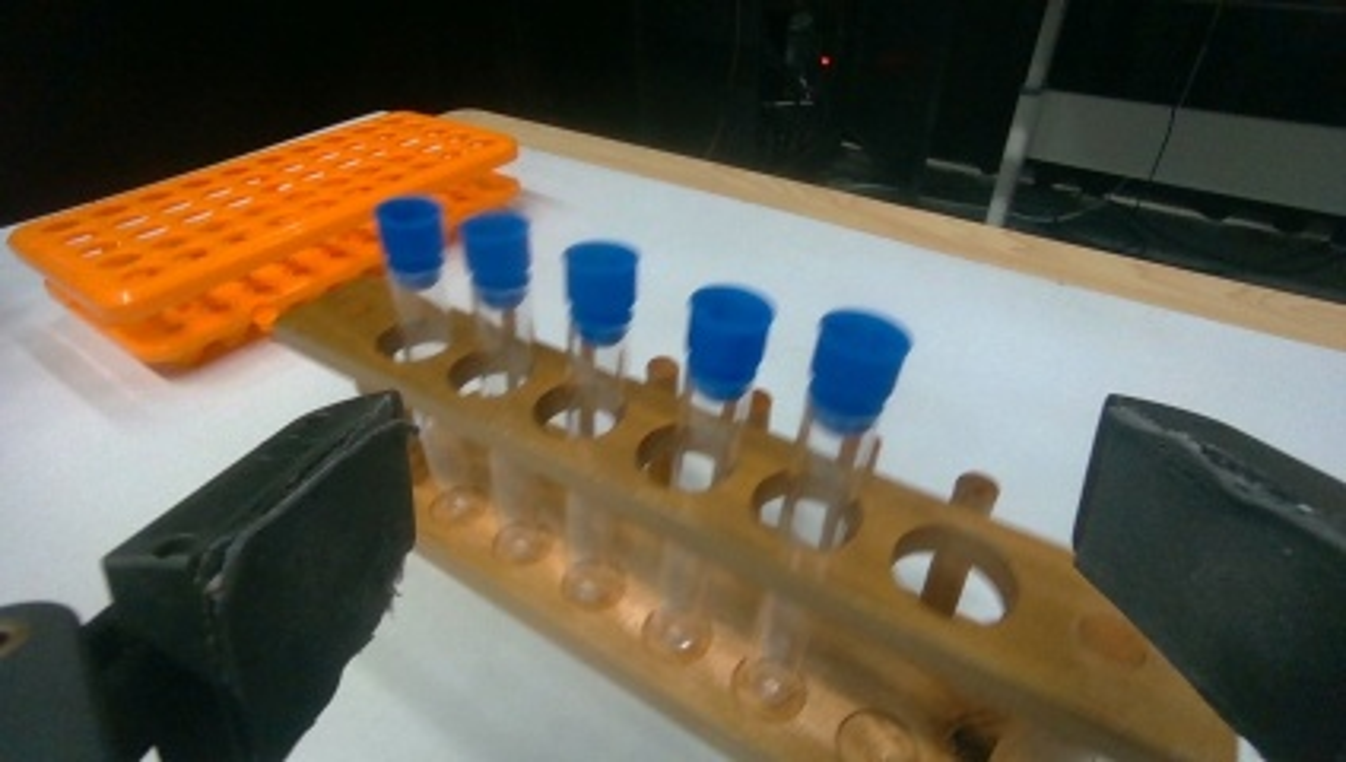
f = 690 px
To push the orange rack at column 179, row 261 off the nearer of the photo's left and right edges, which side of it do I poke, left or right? Right
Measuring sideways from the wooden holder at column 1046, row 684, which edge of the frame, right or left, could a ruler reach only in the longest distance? Left
